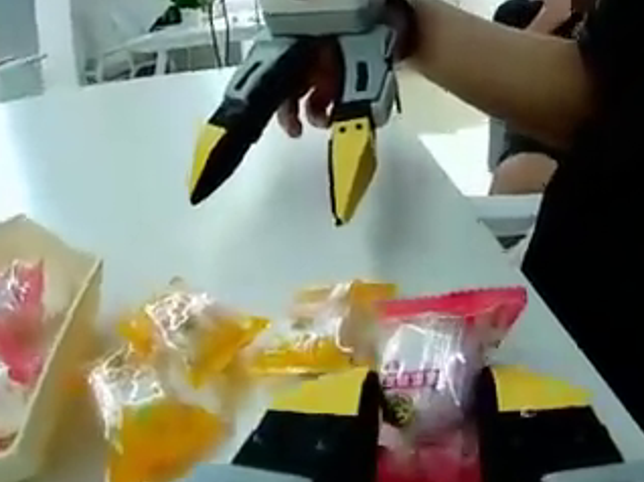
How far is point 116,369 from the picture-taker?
5.72 inches

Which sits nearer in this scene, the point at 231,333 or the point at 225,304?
the point at 231,333

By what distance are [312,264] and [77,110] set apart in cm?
63.1

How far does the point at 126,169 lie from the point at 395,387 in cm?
36.2

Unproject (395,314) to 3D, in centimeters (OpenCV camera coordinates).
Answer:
(2.1, 2.2, 12.2)

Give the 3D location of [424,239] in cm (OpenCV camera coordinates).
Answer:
(5.9, 0.0, 24.5)

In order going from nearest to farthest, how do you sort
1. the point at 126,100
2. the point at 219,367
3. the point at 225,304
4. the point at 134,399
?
the point at 134,399 < the point at 219,367 < the point at 225,304 < the point at 126,100

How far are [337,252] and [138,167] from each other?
0.247 m

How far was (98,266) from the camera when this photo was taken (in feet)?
0.622

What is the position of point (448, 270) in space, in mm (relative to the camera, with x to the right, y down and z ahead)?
(66, 16, 218)

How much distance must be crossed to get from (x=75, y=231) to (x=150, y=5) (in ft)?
13.288

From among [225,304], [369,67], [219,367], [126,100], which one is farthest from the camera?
[126,100]

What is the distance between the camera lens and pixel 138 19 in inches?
134.98

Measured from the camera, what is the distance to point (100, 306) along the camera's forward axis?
0.704 feet

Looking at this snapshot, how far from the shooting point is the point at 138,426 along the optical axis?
0.128 metres

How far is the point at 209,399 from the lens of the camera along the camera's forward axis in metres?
0.160

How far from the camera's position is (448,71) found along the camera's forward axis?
0.314 meters

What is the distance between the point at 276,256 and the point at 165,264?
69mm

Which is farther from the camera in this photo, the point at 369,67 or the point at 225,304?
the point at 369,67

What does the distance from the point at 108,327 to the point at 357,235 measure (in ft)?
0.507

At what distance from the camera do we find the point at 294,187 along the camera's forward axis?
12.65 inches

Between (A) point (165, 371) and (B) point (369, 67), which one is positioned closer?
(A) point (165, 371)

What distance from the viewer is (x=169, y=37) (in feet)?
6.495
